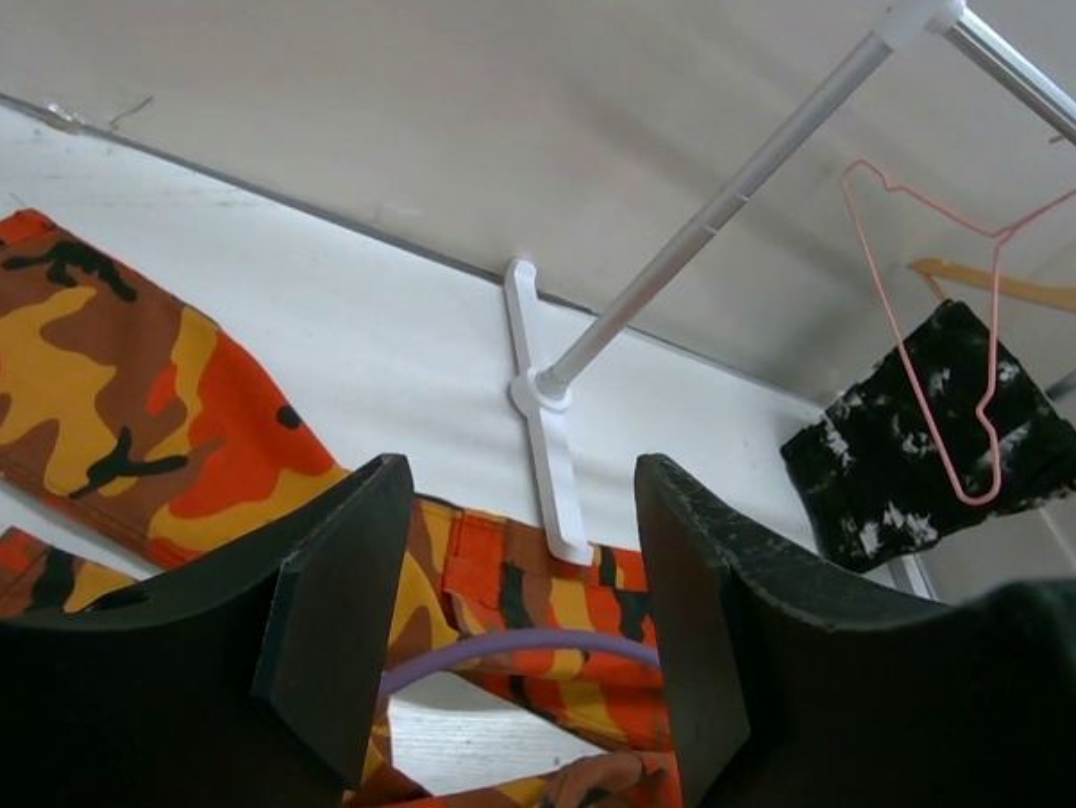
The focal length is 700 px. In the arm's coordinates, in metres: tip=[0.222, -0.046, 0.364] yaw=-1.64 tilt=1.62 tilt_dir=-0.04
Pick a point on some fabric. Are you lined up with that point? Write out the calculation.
Fabric: pixel (118, 404)
Spot straight below the gripper: (220, 801)
Error right in the image ≈ -0.136 m
Error up in the image ≈ 0.226 m
Image right, in the arm's axes = (cos(yaw), sin(yaw)) = (cos(-1.64), sin(-1.64)) = (-0.069, -0.998)
Image up, in the arm's axes = (-sin(yaw), cos(yaw)) = (0.998, -0.069)
Move = error right × image right + error up × image up = -0.136 × (-0.069, -0.998) + 0.226 × (0.998, -0.069) = (0.235, 0.120) m
Target = tip + move = (0.222, -0.046) + (0.235, 0.120) = (0.457, 0.074) m
Length of the move = √(0.235² + 0.120²) = 0.264 m
Lined up (within 0.02 m)? 0.264 ≥ 0.02, so no
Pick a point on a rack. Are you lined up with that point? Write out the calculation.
Rack: pixel (932, 4)
Spot straight below the gripper: (220, 801)
Error right in the image ≈ 0.228 m
Error up in the image ≈ 0.369 m
Image right, in the arm's axes = (cos(yaw), sin(yaw)) = (cos(-1.64), sin(-1.64)) = (-0.069, -0.998)
Image up, in the arm's axes = (-sin(yaw), cos(yaw)) = (0.998, -0.069)
Move = error right × image right + error up × image up = 0.228 × (-0.069, -0.998) + 0.369 × (0.998, -0.069) = (0.353, -0.253) m
Target = tip + move = (0.222, -0.046) + (0.353, -0.253) = (0.575, -0.299) m
Length of the move = √(0.353² + (-0.253)²) = 0.434 m
Lined up (within 0.02 m)? 0.434 ≥ 0.02, so no
